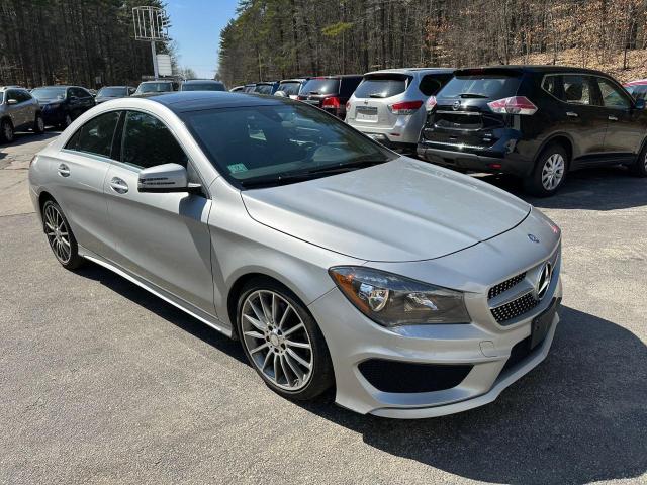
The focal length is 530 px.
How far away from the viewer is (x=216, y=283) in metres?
3.06

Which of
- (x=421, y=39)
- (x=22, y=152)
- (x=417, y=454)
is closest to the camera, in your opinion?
(x=417, y=454)

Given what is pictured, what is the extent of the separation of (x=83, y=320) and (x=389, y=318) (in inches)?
105

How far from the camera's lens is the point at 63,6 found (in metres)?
61.4

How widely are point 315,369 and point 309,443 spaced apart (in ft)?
1.17

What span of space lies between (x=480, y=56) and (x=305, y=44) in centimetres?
2611

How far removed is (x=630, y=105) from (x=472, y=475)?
749cm

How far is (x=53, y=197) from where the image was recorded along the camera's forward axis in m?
4.69

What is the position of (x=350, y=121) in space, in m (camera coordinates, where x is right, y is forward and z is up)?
(0.50, 9.82, 2.26)

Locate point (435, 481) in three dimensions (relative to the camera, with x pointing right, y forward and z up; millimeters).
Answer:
(492, 2312, -1053)

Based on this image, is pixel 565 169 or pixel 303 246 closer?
pixel 303 246

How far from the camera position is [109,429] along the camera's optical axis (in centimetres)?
273

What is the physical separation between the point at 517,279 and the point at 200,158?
1.93 metres

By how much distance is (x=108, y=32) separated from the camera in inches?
2726

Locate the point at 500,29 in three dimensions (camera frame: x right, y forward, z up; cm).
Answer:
(915, 2709, 1098)

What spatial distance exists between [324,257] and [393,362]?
575 mm

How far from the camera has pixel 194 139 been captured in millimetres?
3291

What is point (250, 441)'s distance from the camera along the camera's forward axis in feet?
8.56

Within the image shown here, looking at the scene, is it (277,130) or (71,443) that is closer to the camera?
(71,443)

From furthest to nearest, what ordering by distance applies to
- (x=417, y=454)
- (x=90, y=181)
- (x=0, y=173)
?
(x=0, y=173), (x=90, y=181), (x=417, y=454)

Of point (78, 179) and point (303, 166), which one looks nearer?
point (303, 166)

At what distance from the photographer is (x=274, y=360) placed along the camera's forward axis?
2.91 metres

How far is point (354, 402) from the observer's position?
2490 millimetres
